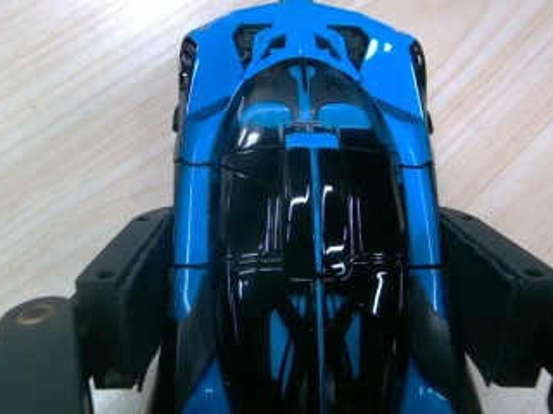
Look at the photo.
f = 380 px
In the comparison between the spot at [251, 383] and the spot at [78, 228], the closer to the camera is the spot at [251, 383].
Comparing how far the spot at [546, 207] and the spot at [306, 356] are from the camera, the farther is the spot at [546, 207].
Of the spot at [104, 380] and the spot at [291, 31], the one sitting further away is the spot at [291, 31].
The blue-and-black toy car near [305, 216] has a depth from the camera of 0.076 m.
Relative to the camera, the spot at [507, 395] sits at a depth of 0.090 m.
